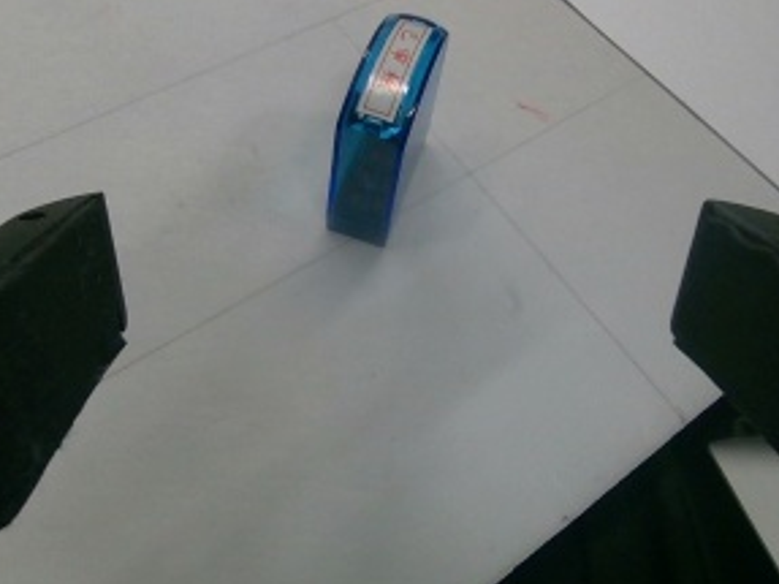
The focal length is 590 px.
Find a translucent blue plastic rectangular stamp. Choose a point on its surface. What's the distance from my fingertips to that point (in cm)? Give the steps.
Where the fingertips would meet: at (384, 248), depth ≈ 10.8 cm
Translucent blue plastic rectangular stamp: at (384, 118), depth ≈ 15.3 cm
Ahead = object depth − fingertip depth = 15.3 − 10.8 = 4.5 cm
Right of the fingertips ≈ 0.2 cm
Down from the fingertips ≈ -3.6 cm
Distance = √(ahead² + right² + down²) = √(4.5² + 0.2² + (-3.6)²) = 5.8 cm
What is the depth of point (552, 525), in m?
0.162
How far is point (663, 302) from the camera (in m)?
0.195
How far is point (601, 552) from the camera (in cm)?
16.1
